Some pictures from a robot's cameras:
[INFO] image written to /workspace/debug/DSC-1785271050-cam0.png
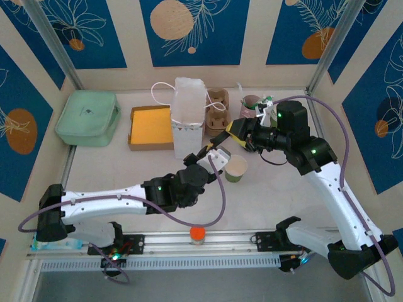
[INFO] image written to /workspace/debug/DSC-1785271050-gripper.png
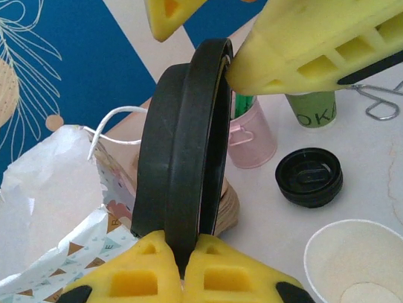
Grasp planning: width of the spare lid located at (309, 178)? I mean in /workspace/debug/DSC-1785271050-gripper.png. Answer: approximately 8.7 cm
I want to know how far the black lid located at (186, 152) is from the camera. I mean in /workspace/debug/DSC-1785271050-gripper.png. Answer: approximately 7.3 cm
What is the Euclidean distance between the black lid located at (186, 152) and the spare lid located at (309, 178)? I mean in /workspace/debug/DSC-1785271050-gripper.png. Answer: approximately 40.7 cm
